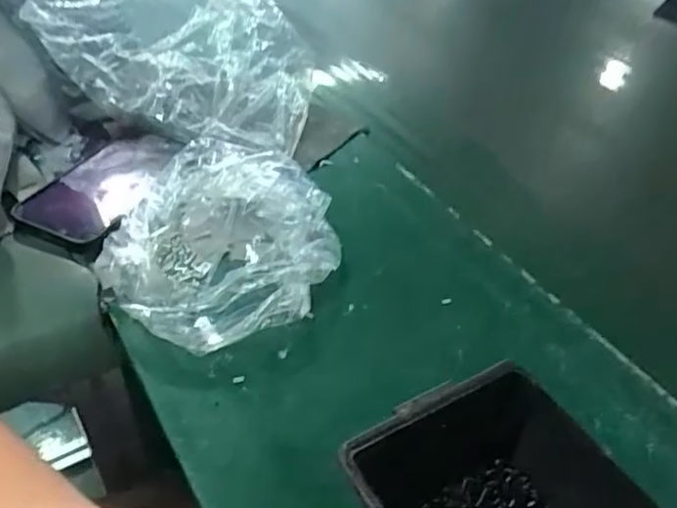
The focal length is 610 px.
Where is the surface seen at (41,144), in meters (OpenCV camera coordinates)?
(-0.266, -0.098, 0.549)

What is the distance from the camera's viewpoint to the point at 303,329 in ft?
1.359

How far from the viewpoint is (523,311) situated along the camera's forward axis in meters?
0.441

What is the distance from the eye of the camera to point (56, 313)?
41.3 centimetres

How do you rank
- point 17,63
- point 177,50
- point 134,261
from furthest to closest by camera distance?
point 177,50 > point 17,63 > point 134,261

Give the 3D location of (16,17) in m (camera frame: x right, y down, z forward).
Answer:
(-0.277, -0.204, 0.529)

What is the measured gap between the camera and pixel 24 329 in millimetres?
408

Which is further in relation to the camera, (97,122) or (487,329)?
(97,122)

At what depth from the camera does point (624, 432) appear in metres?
0.373

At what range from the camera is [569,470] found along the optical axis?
323 mm

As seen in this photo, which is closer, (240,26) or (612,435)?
(612,435)

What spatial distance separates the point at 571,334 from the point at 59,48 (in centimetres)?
48.2

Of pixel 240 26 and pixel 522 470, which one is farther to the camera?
pixel 240 26

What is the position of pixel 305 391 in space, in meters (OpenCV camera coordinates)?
(-0.020, 0.085, 0.378)

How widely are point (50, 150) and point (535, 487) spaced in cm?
48.0

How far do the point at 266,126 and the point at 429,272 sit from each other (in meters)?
0.221

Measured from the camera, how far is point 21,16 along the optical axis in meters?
0.527

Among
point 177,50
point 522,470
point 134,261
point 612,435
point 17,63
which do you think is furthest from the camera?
point 177,50

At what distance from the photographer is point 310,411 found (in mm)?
370

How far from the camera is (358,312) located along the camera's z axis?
0.434 metres

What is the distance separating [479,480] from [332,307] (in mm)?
155

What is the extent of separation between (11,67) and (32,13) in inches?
1.98
